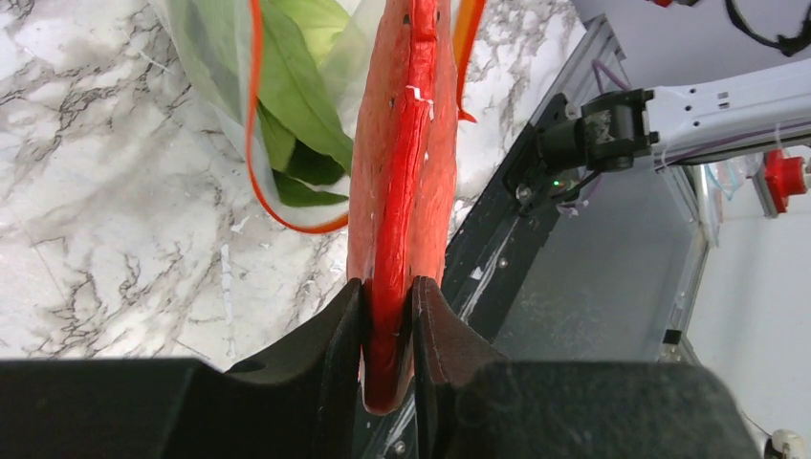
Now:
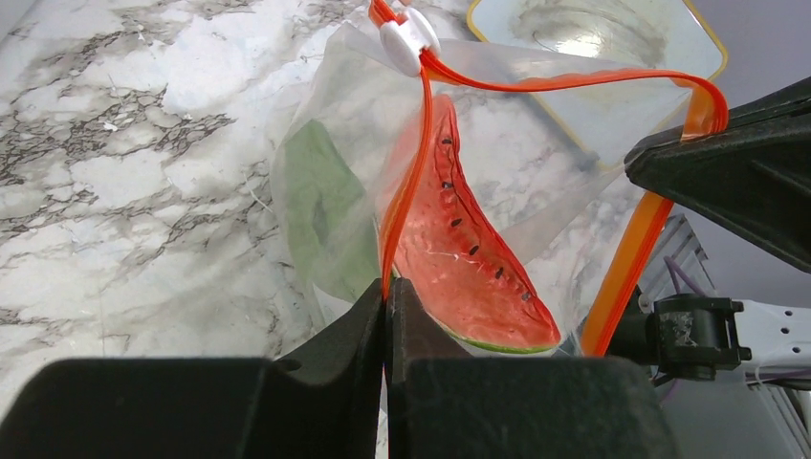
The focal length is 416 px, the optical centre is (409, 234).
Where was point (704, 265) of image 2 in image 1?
[622, 64]
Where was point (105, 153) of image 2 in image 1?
out of view
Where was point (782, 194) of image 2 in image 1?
moved
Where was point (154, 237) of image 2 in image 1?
[42, 126]
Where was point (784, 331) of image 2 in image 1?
[687, 108]
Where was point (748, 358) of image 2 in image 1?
[656, 140]
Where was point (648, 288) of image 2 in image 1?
[574, 96]
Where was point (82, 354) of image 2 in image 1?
[19, 266]
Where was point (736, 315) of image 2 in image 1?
[648, 103]
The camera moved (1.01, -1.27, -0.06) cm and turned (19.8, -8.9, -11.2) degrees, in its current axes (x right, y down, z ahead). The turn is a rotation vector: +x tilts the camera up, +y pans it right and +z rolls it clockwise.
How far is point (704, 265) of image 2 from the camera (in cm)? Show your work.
Same point in image 1: (622, 64)
Lens distortion: small
Corrected for the turn = (622, 64) rotated by (-19.8, 8.9, 11.2) degrees = (711, 258)
Parallax in x = 711 - 704 = 7 px, too small to triangulate
Estimated depth: about 71.7 cm
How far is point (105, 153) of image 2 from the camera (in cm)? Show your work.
Same point in image 1: out of view, so can't triangulate
Estimated depth: about 30.8 cm
